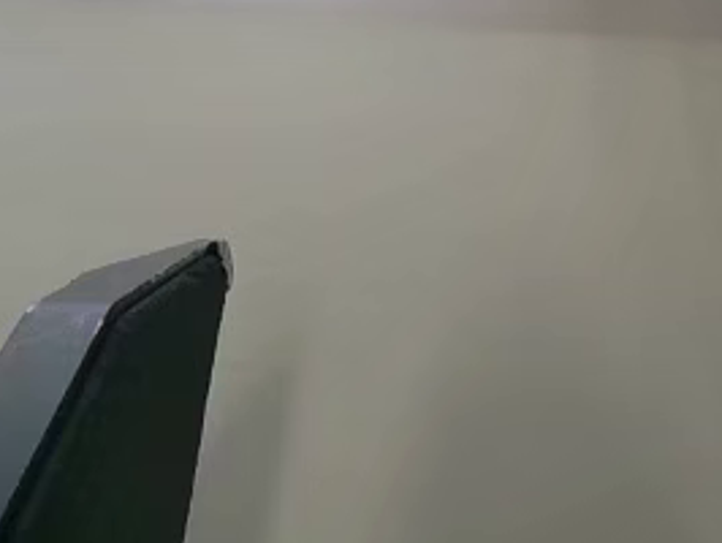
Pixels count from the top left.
Which has the lower depth value, the point at (107, 321) or the point at (470, 12)?
the point at (107, 321)
Find the distance between the point at (96, 392) and the camera. Report lengths in metres.
approx. 0.073 meters
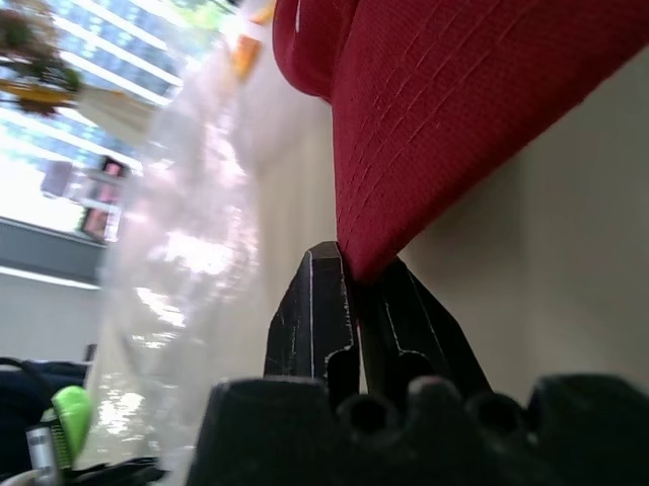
Which has the lower depth value, the point at (293, 135) or the point at (409, 434)?
the point at (409, 434)
Find the distance between the point at (418, 155) and the camera. Report lengths in metres.
approx. 0.065 meters
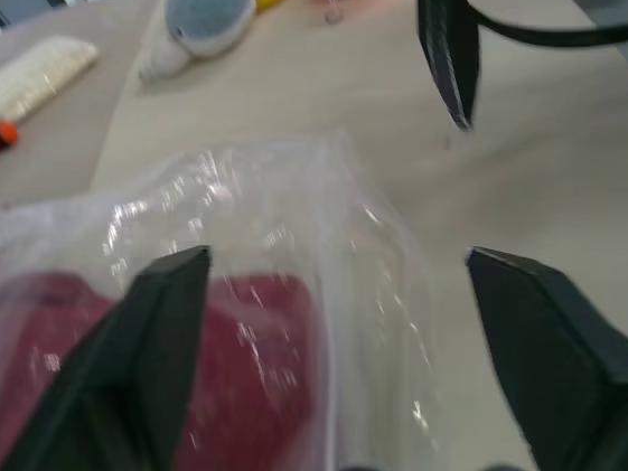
Which has the lower depth value, the point at (272, 264) or the point at (11, 122)?
the point at (272, 264)
Find the distance between the point at (457, 151) and the camera. Report lengths in metres.
approx. 0.240 meters
